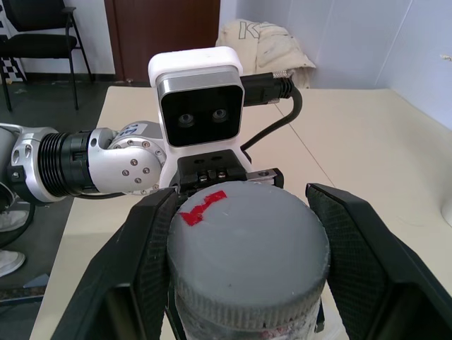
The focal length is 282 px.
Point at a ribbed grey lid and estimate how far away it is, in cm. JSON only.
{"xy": [247, 240], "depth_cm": 7.8}
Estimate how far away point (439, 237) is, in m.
0.392
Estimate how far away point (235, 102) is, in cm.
14.4
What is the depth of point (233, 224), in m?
0.082
